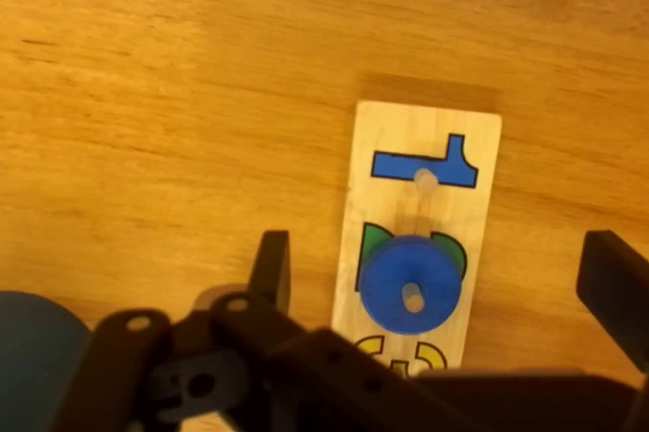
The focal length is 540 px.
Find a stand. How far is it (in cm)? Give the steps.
Location: (385, 206)
Endpoints: (341, 231), (480, 248)
Span in pixels = √((480 − 341)² + (248 − 231)²) = 140 px
True span ≈ 5.5 cm
Depth = focal length × true span ÷ span in pixels = 540 × 5.5 ÷ 140 = 21.2 cm
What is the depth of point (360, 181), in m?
0.210
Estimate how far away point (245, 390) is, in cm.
11.5
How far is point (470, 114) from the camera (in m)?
0.203
